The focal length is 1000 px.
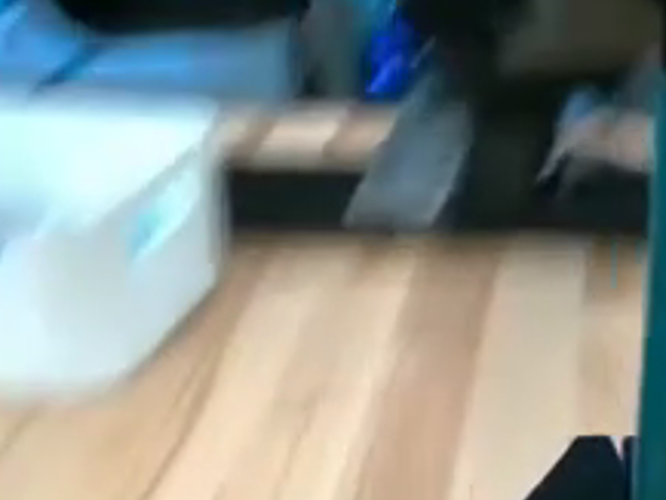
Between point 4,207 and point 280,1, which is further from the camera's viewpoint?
point 4,207

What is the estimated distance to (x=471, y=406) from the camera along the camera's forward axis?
41.4cm

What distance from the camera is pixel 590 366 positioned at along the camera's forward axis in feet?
1.405

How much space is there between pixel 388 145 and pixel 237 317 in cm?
17.3

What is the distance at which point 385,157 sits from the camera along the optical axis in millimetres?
605

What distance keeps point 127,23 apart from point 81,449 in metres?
0.306

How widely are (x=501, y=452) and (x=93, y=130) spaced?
27.2cm

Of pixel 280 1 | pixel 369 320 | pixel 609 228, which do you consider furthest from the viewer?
pixel 609 228

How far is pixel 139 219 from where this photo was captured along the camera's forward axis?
1.497 feet

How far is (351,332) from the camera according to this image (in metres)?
0.475

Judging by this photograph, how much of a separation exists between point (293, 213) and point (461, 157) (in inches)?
3.86

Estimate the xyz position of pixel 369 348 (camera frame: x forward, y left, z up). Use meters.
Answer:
(0.463, -0.018, -0.045)

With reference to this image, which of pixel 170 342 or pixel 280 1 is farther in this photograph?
pixel 170 342

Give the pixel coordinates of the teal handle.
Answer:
(646, 470)

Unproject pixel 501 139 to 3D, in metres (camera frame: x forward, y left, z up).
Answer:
(0.536, -0.092, 0.060)

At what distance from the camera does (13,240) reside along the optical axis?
421mm

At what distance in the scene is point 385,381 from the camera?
438 millimetres

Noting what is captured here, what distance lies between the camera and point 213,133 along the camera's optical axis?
0.509 m
